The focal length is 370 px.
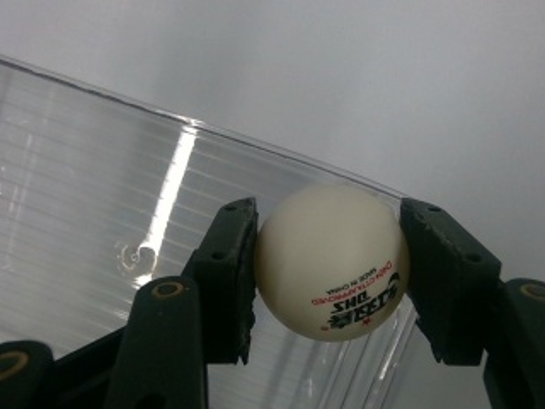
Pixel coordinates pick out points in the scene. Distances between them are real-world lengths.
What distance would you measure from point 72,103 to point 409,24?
189mm

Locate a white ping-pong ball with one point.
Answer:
(327, 263)

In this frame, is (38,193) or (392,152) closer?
(392,152)

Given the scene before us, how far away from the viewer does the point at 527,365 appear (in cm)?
5.2

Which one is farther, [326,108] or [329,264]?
[326,108]

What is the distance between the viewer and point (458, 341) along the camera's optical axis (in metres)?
0.071

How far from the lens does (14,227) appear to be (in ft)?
0.750

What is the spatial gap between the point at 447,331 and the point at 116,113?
20.1cm

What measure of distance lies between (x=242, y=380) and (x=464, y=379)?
0.128 metres

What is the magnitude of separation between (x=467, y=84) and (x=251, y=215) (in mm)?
153

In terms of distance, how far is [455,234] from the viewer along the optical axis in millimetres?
79

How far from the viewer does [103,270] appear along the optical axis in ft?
0.733

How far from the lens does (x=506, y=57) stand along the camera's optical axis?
181 millimetres

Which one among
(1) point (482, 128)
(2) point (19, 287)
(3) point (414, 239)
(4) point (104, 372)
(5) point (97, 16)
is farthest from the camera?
(2) point (19, 287)

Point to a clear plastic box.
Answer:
(63,212)

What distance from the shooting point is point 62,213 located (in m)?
0.223

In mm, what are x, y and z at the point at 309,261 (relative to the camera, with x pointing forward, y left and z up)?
(77, -8, -12)

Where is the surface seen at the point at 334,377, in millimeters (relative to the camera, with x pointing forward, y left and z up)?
(213, -36, -101)

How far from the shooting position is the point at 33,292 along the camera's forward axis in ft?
0.762
